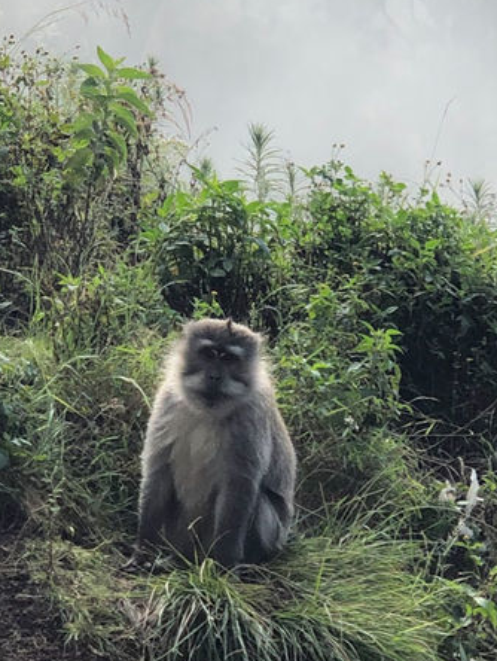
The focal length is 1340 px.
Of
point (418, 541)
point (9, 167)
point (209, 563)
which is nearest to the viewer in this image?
point (209, 563)

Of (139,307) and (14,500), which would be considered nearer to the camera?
(14,500)

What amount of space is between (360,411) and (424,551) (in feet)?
2.27

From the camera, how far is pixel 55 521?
16.1ft

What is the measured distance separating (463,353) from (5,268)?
231cm

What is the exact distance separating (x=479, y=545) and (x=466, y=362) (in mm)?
1544

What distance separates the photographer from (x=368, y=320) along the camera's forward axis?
22.0 ft

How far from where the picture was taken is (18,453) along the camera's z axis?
4.98 meters

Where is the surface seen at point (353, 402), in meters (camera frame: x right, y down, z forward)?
(0.46, 0.32, 5.87)

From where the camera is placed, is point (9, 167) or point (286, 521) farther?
point (9, 167)

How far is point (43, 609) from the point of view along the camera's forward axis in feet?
14.7

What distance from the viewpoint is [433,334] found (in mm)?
6774

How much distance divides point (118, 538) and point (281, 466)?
2.29 ft

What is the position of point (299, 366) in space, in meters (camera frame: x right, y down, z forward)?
(0.23, 0.16, 5.89)

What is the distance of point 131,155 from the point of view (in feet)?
24.4

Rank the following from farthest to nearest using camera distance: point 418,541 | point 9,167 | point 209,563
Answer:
point 9,167
point 418,541
point 209,563

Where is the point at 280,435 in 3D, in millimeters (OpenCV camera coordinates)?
(126, 412, 5236)

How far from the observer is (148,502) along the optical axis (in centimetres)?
505

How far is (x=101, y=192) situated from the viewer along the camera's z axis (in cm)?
694

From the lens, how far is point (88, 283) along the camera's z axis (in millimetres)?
6151

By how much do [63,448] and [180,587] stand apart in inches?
35.9

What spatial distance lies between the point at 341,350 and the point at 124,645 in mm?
2216

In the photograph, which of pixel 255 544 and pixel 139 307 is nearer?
pixel 255 544
